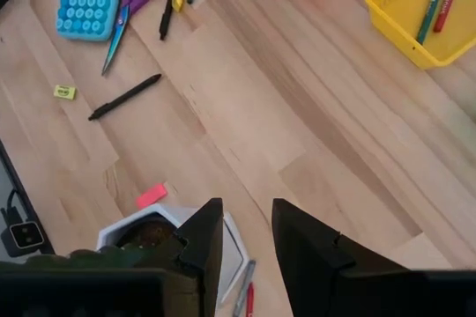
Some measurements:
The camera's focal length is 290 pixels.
Prompt: In this photo, which way should my eyes move to go from the red crayon @ [440, 22] to the black pen @ [107, 106], right or left?
Response: left

Prompt: In the camera image, the black pen @ [107, 106] is absent from which side of the red crayon @ [440, 22]: left or right?
Response: right

